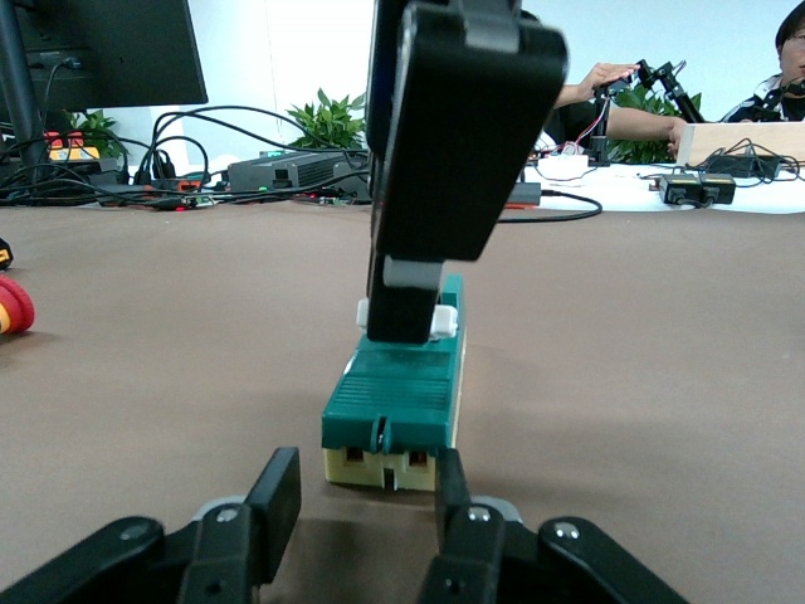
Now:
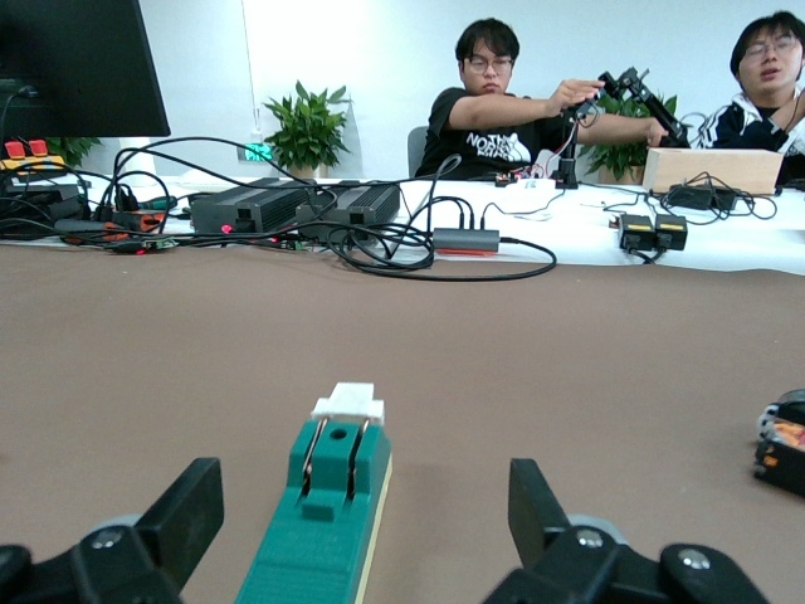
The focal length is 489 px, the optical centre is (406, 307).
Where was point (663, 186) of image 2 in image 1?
[699, 159]
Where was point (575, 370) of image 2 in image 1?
[641, 279]
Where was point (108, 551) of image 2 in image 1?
on the gripper
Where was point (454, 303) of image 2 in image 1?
[503, 237]
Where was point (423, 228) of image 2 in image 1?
hidden
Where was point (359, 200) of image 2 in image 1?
hidden
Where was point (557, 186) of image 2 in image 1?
[590, 164]
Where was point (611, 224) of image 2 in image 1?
[652, 188]
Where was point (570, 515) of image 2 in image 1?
[664, 376]
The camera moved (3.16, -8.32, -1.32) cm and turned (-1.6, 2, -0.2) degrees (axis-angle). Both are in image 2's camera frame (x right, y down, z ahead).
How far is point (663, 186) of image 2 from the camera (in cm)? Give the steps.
Match in image 1: (699, 159)
Lens distortion: small
Corrected for the turn = (699, 159) rotated by (1.6, -2, 0.2) degrees = (679, 148)
Parallax in y = 148 − 186 = -38 px
Pixels from centre = 148 − 307 = -159 px
Depth = (focal length × move down − pixels from centre × move ahead) ÷ parallax = (489 × (-8.32) − (-159) × (-1.32)) ÷ (-38) = (-4068.48 − 209.88) ÷ (-38) = -4278.36 ÷ (-38) = 112.6 cm
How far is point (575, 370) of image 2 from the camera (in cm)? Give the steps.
Match in image 1: (641, 279)
Lens distortion: small
Corrected for the turn = (641, 279) rotated by (1.6, -2, 0.2) degrees = (621, 267)
Parallax in y = 267 − 370 = -103 px
Pixels from centre = 267 − 307 = -40 px
Depth = (focal length × move down − pixels from centre × move ahead) ÷ parallax = (489 × (-8.32) − (-40) × (-1.32)) ÷ (-103) = (-4068.48 − 52.8) ÷ (-103) = -4121.28 ÷ (-103) = 40.0 cm
